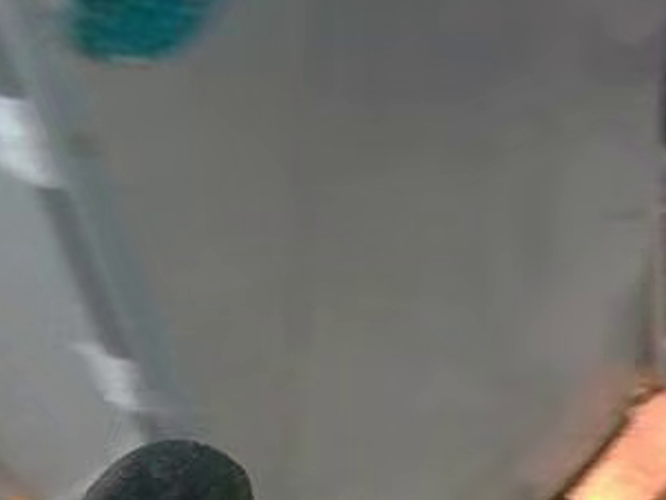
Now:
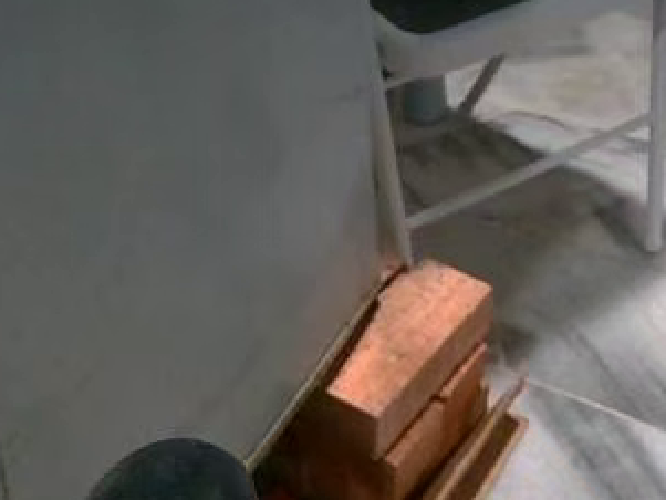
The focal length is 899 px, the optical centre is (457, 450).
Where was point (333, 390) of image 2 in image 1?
[572, 497]
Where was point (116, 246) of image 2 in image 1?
[409, 343]
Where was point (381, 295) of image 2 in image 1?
[632, 411]
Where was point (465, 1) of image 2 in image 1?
out of view
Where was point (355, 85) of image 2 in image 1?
[634, 208]
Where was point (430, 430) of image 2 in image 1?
out of view
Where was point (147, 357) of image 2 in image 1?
[416, 444]
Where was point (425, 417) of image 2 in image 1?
out of view
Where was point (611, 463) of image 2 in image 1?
out of view
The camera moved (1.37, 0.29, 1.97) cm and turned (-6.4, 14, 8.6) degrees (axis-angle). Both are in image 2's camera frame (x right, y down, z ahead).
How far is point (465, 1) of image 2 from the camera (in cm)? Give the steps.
Match in image 1: out of view, so can't triangulate
Estimated depth ≈ 83.9 cm
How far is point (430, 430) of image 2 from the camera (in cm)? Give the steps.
Match in image 1: out of view, so can't triangulate
Estimated depth ≈ 86.6 cm
